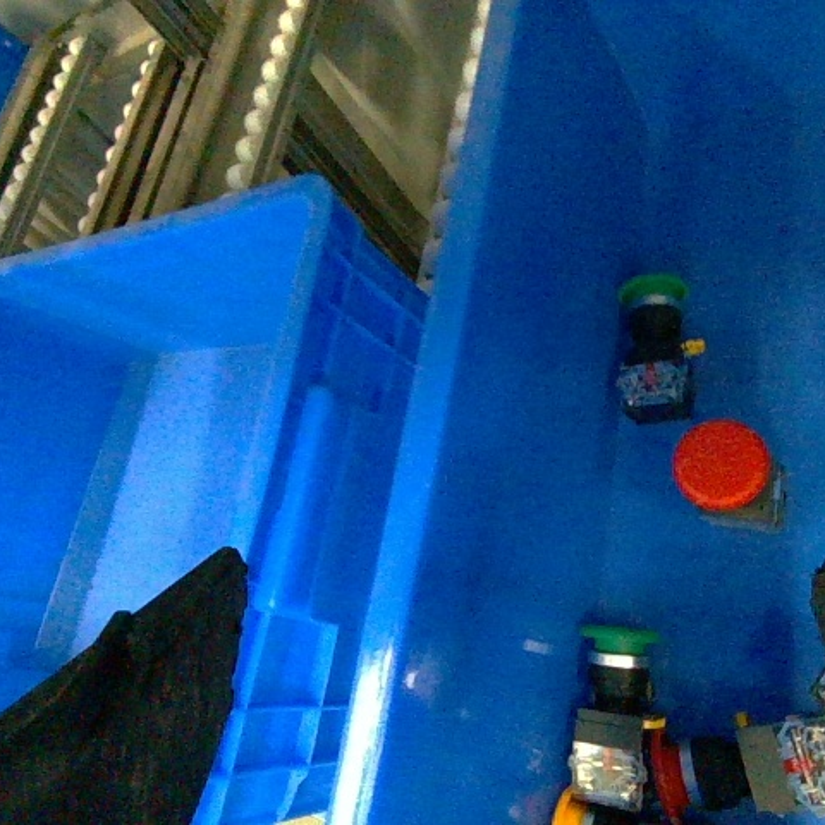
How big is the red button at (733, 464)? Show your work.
Actual span ≈ 3.7 cm
Endpoints: (674, 464), (770, 464)
Apparent span = 770 - 674 = 96 px
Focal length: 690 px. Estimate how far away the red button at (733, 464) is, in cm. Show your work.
Distance from the camera = focal length × actual span / apparent span = 690 × 3.7 / 96 = 26.6 cm
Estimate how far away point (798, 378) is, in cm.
34.4
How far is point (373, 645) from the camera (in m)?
0.221
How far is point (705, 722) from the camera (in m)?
0.303
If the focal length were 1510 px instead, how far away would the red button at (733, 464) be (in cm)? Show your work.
Distance from the camera = focal length × actual span / apparent span = 1510 × 3.7 / 96 = 58.2 cm
